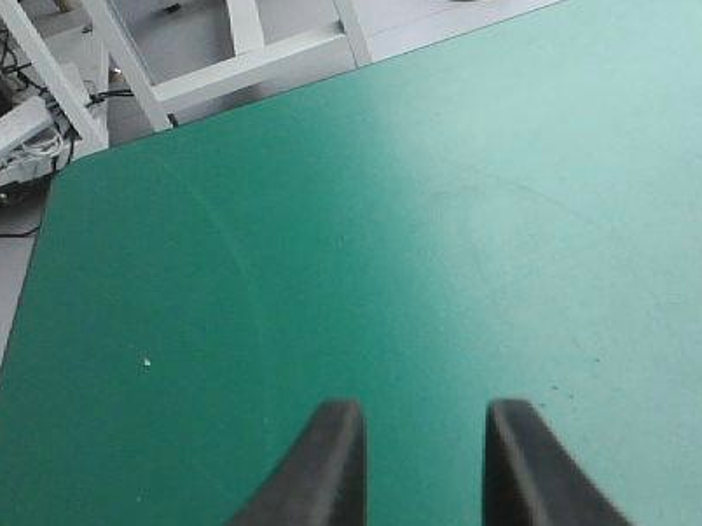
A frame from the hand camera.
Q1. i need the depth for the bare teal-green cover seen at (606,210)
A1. Approx. 57.8 cm.

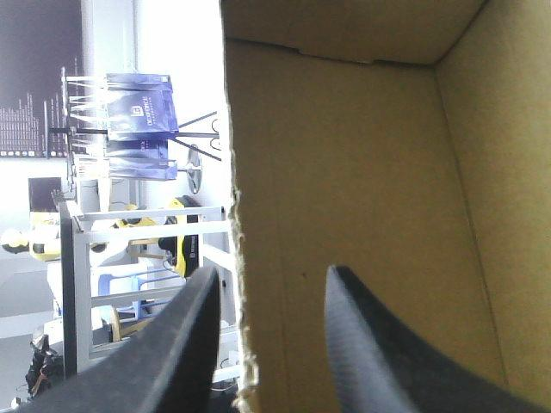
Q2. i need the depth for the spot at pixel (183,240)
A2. Approx. 346.2 cm.

